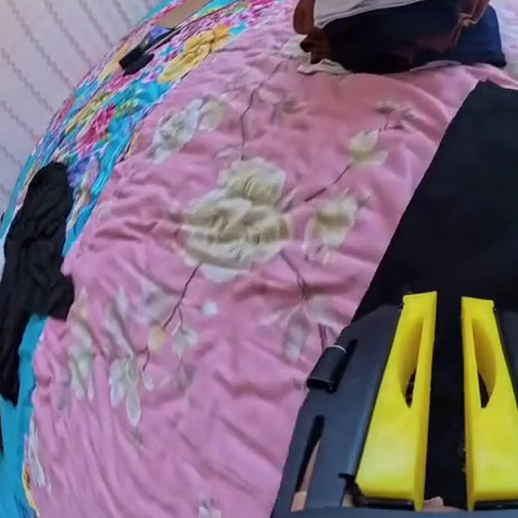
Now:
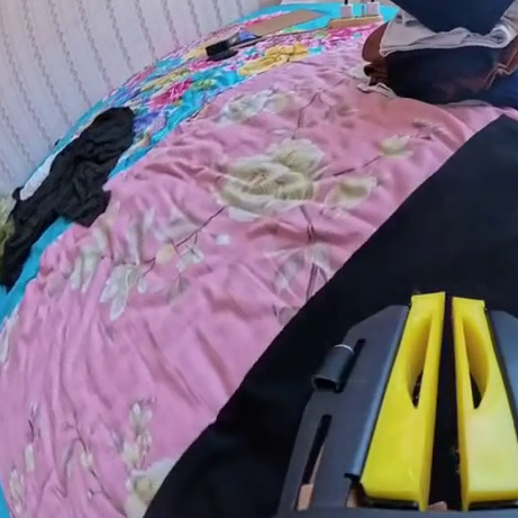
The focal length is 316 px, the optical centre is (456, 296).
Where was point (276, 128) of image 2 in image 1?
[220, 149]
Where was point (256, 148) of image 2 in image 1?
[206, 182]
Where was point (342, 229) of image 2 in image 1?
[337, 276]
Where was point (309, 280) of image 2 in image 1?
[320, 342]
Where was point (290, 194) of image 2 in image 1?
[263, 236]
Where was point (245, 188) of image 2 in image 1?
[210, 237]
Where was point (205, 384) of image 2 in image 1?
[259, 473]
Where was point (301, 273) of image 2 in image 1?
[310, 337]
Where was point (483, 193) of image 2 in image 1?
[482, 198]
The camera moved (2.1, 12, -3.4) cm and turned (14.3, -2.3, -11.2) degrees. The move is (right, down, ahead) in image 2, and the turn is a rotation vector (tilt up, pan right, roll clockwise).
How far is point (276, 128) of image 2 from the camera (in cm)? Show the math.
Same point in image 1: (220, 149)
Lens distortion: too large to triangulate
Estimated depth ≈ 49.2 cm
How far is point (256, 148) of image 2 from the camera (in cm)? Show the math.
Same point in image 1: (206, 182)
Lens distortion: too large to triangulate
Estimated depth ≈ 46.3 cm
